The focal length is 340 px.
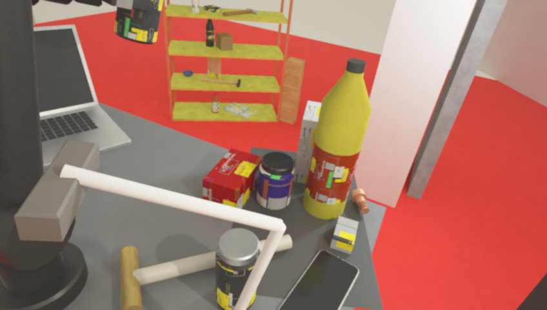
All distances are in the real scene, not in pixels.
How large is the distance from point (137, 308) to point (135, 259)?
8.3 cm

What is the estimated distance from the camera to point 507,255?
5.798 ft

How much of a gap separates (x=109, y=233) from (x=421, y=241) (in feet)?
5.342

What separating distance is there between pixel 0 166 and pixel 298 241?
1.495 feet

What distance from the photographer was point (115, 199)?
2.221 ft

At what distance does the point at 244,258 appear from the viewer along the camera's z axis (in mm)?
435

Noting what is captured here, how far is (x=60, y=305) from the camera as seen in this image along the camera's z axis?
471 mm

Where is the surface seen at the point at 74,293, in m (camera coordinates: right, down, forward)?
(-0.286, 0.199, 0.487)

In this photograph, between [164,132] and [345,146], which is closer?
[345,146]

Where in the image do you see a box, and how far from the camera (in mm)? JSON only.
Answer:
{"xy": [232, 179], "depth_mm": 664}

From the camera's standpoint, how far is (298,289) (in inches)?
21.07

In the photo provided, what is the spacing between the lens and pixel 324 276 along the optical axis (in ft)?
1.838

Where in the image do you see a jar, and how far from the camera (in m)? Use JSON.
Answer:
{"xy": [234, 265], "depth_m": 0.439}

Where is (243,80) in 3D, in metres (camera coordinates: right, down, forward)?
(-0.240, -0.596, 2.713)

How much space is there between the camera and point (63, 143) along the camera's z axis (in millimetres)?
800

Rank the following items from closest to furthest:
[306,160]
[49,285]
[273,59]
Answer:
1. [49,285]
2. [306,160]
3. [273,59]

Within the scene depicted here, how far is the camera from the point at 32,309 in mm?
445

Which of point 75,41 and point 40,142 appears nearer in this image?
point 40,142

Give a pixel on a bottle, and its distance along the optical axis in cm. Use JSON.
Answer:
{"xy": [337, 143], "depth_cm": 59.0}

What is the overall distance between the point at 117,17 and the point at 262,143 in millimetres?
1928
